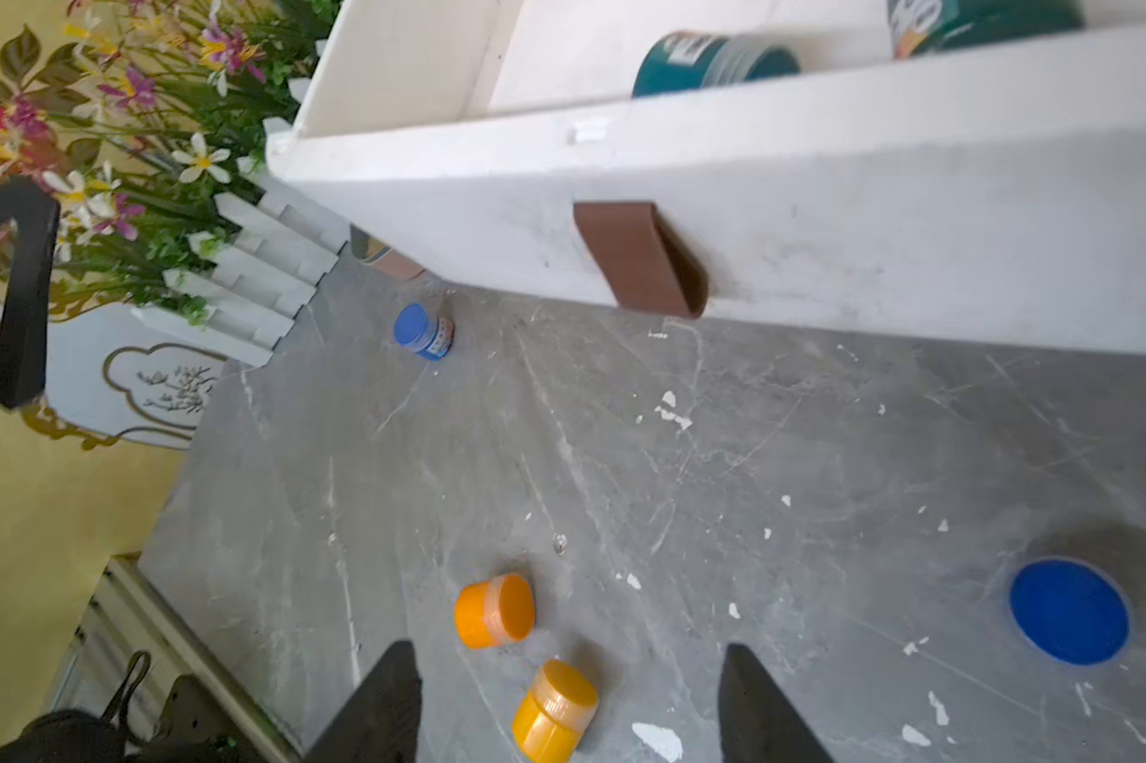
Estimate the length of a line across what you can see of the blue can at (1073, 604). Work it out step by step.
Physical size ~ 3.1 cm
Endpoints: (1044, 652), (1094, 571)
Size in pixels = sqrt((1094 - 1044)**2 + (652 - 571)**2) = 95 px
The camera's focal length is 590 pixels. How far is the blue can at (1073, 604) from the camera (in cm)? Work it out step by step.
Depth = focal length * physical size / size in pixels = 590 * 3.1 / 95 = 19.3 cm
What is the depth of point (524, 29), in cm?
25.7
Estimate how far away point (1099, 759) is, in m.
0.21
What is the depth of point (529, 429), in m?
0.38
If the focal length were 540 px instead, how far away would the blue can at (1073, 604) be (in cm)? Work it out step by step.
Depth = focal length * physical size / size in pixels = 540 * 3.1 / 95 = 17.6 cm
